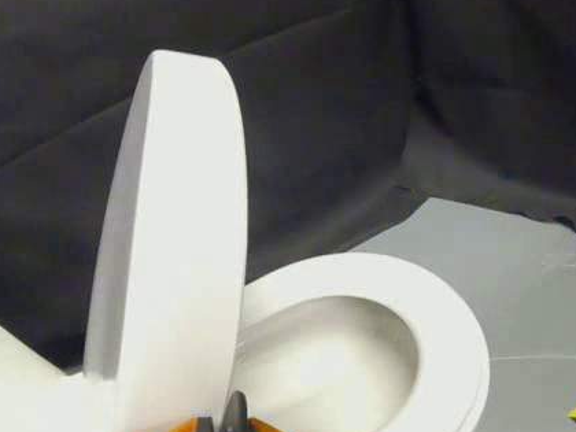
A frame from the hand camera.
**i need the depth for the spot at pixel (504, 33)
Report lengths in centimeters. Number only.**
78.4

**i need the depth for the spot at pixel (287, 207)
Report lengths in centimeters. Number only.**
98.4

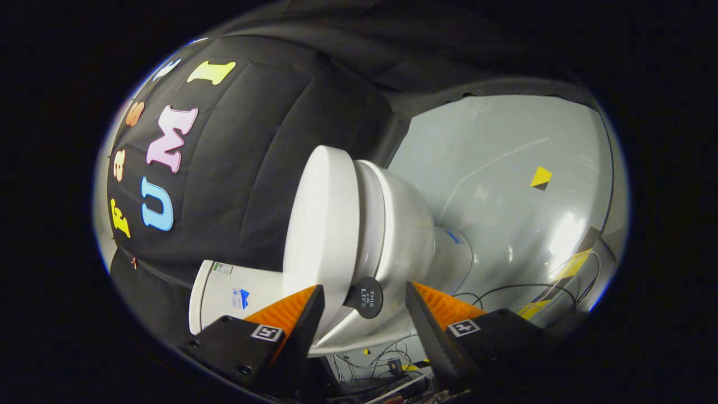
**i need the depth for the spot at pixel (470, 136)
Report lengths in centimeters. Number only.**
46.1

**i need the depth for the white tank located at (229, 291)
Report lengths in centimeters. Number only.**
32.5

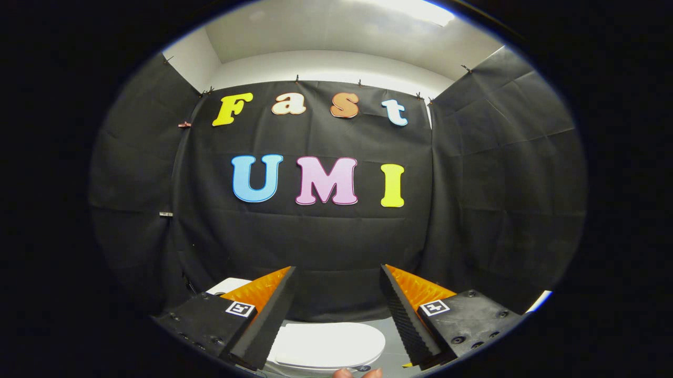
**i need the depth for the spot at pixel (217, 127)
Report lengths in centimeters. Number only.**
89.5

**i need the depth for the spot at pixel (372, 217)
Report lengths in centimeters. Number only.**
97.3

